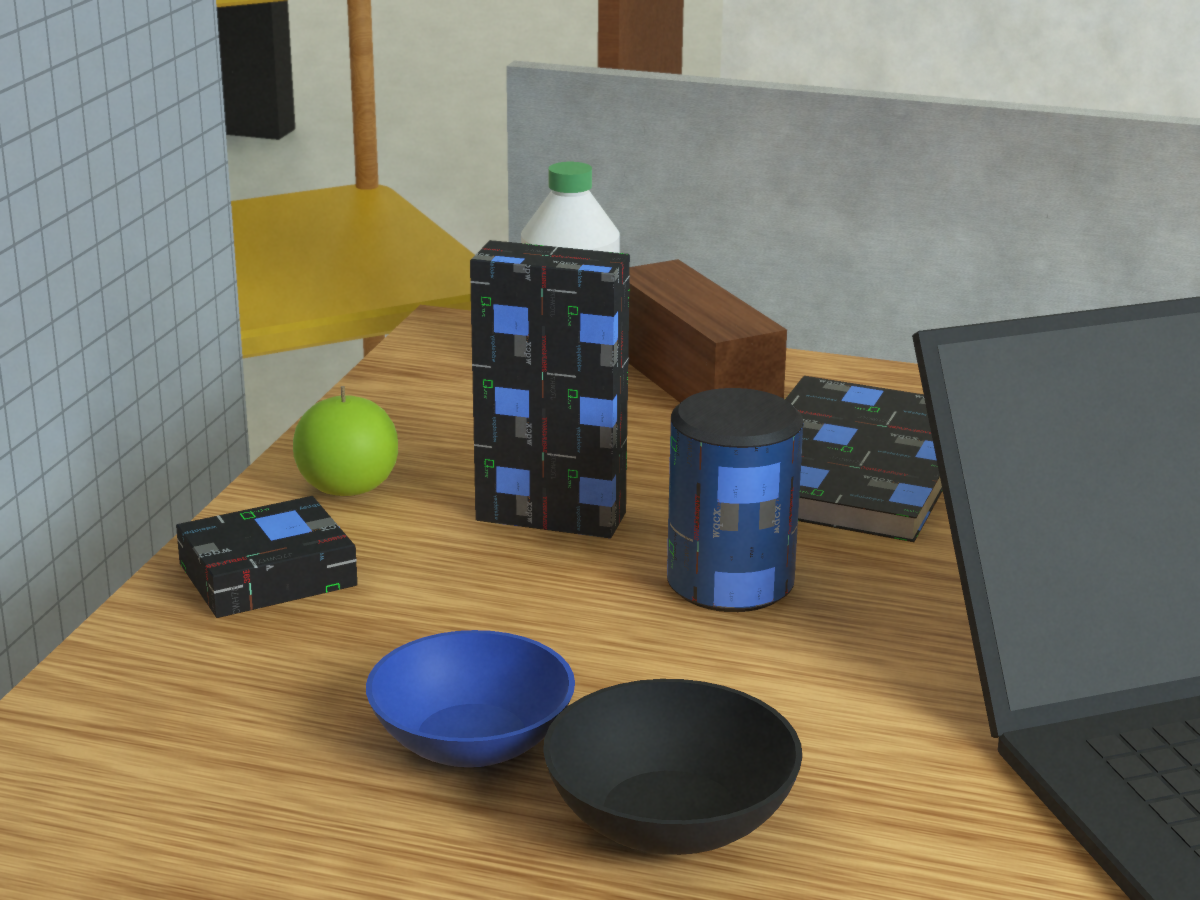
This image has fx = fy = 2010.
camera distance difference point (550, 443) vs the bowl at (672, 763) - 211 mm
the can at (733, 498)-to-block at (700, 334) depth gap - 253 mm
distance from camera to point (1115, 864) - 915 mm
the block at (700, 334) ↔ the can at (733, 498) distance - 274 mm
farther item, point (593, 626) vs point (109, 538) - point (109, 538)
